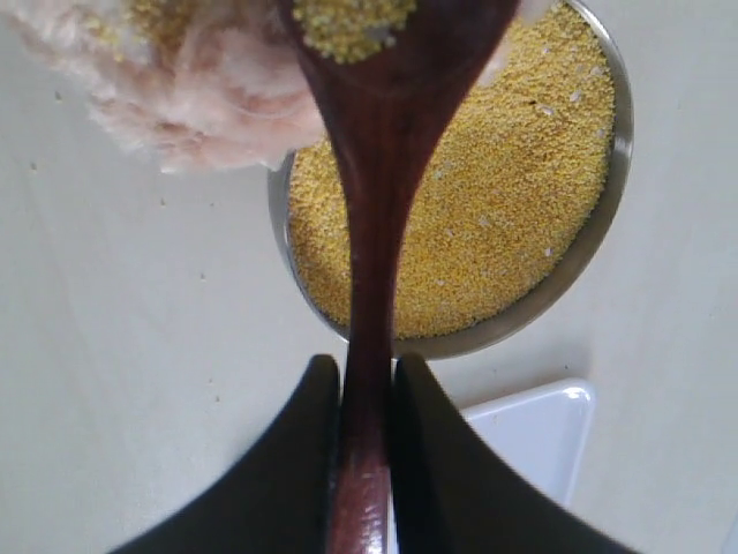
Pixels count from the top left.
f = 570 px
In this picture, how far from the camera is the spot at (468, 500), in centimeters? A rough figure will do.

7 cm

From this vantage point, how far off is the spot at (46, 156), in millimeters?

217 mm

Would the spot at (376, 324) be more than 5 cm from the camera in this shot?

yes

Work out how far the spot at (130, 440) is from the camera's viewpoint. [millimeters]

282 mm

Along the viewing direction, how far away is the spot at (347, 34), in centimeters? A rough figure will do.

10 cm

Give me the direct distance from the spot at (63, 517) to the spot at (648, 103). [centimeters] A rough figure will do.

39 cm

